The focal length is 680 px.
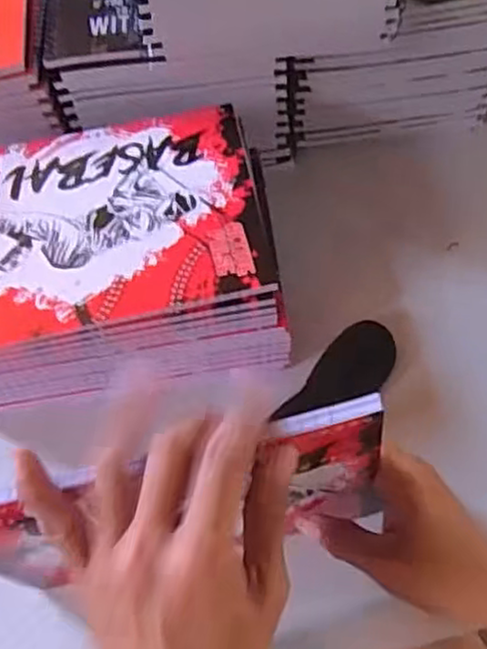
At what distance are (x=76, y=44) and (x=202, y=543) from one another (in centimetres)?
34.3

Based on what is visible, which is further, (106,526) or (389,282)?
(389,282)

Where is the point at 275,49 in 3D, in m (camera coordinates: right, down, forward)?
(0.022, -0.182, 0.446)

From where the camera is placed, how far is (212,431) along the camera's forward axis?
0.279 metres

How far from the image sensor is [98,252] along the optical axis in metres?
0.417

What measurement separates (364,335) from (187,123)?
0.203m

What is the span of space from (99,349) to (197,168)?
127 mm

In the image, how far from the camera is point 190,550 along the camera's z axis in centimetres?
25.8

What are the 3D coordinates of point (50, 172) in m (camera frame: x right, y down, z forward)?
(-0.119, -0.097, 0.449)

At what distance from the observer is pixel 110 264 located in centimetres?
41.1

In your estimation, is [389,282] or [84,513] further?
[389,282]

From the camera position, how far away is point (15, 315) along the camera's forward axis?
40.3cm

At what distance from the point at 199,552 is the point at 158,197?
0.240m

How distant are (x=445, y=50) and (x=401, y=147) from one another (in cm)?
8.6

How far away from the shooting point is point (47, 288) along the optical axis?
40.8 centimetres

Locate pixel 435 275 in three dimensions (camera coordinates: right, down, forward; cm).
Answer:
(13.8, -3.6, 47.5)

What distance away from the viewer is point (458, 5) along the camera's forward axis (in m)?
0.442

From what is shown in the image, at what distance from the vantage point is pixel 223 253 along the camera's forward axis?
0.404 metres

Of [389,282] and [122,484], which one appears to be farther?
[389,282]

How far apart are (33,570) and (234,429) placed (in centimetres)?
14.1

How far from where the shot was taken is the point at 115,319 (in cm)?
39.5
